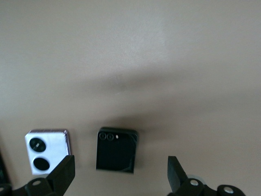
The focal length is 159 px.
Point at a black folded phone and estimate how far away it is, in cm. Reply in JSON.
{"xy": [116, 150], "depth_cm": 28.4}
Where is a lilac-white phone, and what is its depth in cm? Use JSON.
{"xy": [48, 150], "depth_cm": 28.9}
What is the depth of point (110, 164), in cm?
29.2
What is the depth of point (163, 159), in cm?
30.3
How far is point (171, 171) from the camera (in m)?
0.13
